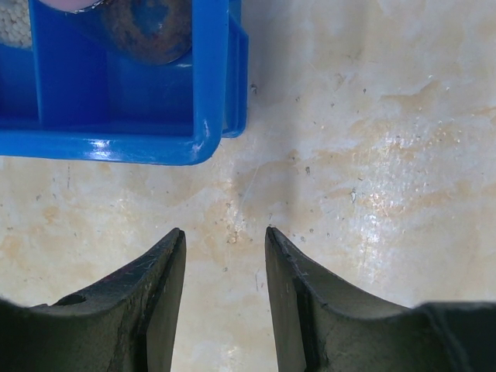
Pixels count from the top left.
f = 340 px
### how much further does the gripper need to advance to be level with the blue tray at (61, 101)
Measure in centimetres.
5.7

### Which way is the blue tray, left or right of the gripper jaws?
left

